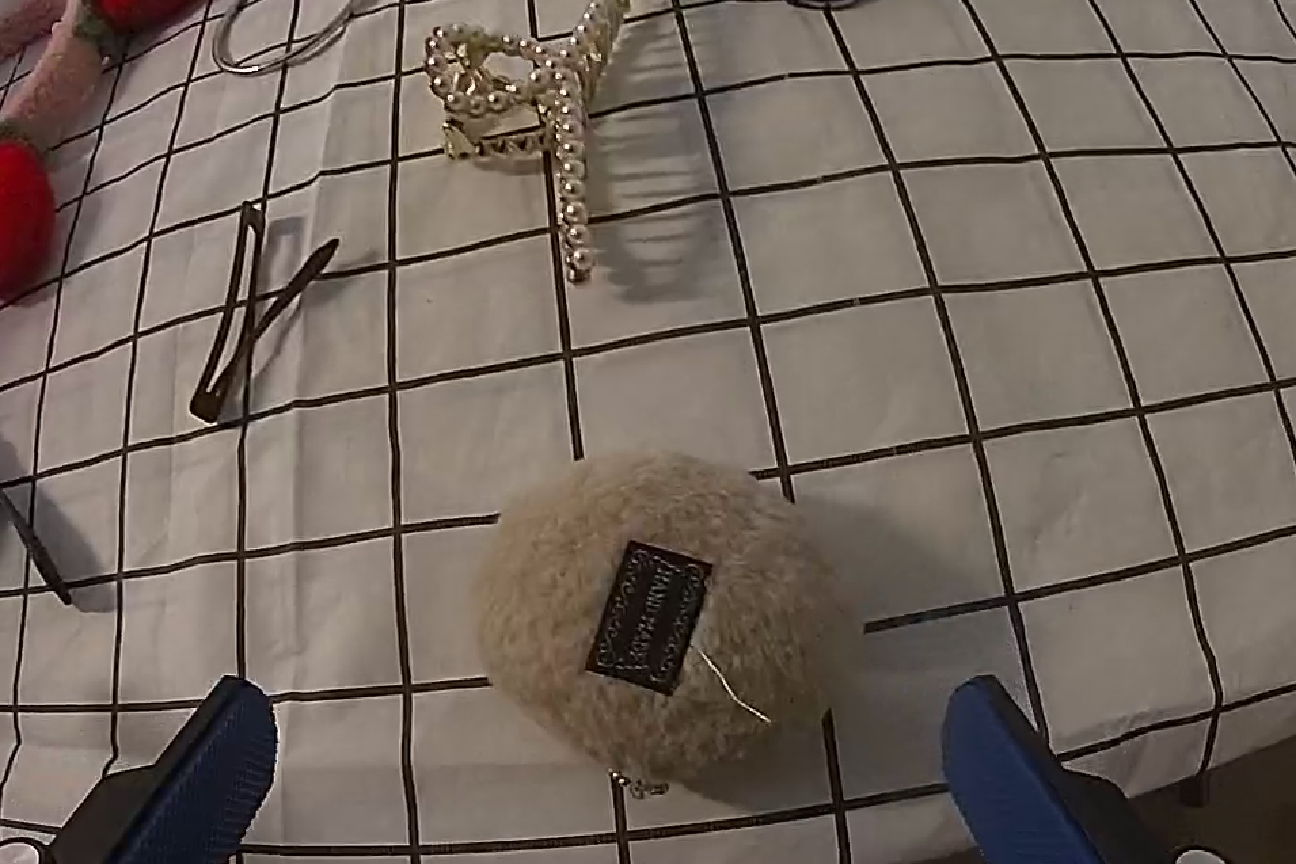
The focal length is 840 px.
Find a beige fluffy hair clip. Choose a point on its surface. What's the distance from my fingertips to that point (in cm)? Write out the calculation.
Where the fingertips would meet: pixel (618, 702), depth ~ 12.9 cm
Beige fluffy hair clip: pixel (668, 623), depth ~ 14.5 cm
Ahead = object depth - fingertip depth = 14.5 - 12.9 = 1.6 cm
Right of the fingertips ~ 0.9 cm
Down from the fingertips ~ -1.0 cm
Distance = sqrt(ahead**2 + right**2 + down**2) = sqrt(1.6**2 + 0.9**2 + (-1.0)**2) = 2.1 cm
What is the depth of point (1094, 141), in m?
0.202
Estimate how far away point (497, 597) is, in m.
0.157
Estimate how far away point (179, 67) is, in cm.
28.1
